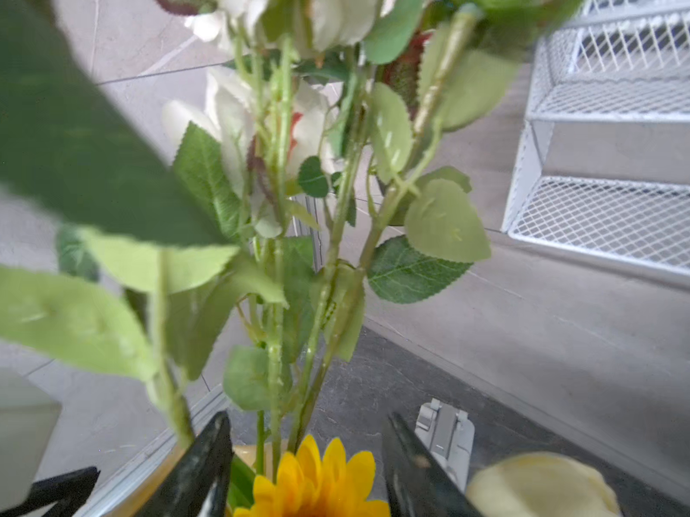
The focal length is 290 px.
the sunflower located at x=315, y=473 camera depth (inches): 4.9
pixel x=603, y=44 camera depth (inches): 9.1
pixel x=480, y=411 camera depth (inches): 16.6
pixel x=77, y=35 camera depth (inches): 10.2
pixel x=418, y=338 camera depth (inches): 20.6
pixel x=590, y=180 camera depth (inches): 11.2
